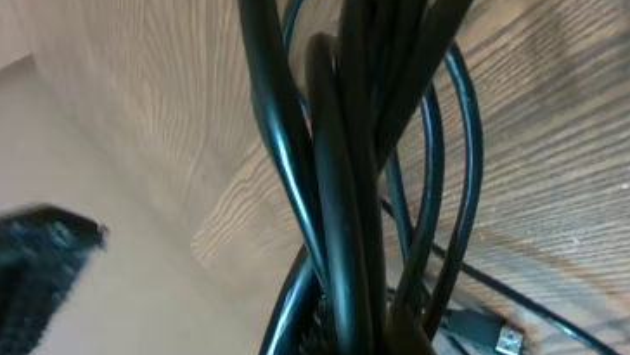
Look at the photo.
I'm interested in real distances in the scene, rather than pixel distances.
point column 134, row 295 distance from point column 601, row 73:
0.86 meters.
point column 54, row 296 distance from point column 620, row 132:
0.17 meters.
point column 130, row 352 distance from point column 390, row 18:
0.89 meters.
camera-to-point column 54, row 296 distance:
0.16 meters.
